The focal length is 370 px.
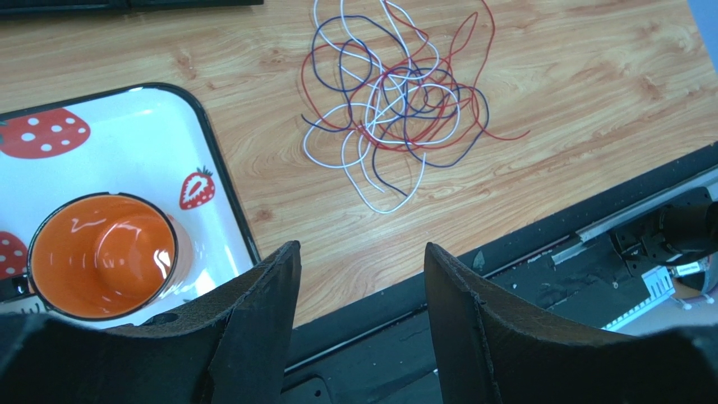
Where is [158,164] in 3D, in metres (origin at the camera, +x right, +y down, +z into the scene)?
(-0.194, -0.039, 0.340)

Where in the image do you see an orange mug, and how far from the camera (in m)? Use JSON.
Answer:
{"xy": [97, 252], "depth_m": 0.304}

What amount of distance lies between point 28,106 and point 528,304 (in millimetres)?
427

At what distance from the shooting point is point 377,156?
0.407 m

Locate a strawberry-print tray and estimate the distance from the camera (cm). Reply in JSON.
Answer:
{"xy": [127, 143], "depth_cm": 33.5}

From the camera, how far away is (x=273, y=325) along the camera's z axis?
0.103 m

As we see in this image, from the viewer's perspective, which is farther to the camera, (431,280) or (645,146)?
(645,146)

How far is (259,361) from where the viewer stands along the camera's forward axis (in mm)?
90

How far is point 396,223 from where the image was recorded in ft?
1.322

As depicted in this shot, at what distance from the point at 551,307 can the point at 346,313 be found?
253 mm

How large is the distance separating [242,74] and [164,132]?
0.098m

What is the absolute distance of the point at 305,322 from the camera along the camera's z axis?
0.362 meters

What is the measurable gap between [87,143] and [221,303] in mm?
336

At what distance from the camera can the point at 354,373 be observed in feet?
1.201

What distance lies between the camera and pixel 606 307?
17.96 inches

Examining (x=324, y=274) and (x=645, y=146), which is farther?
(x=645, y=146)

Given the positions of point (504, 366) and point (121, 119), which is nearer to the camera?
point (504, 366)

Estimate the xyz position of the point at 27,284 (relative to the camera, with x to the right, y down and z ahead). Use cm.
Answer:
(-22.9, 5.4, 24.5)

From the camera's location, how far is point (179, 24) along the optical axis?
36.7cm
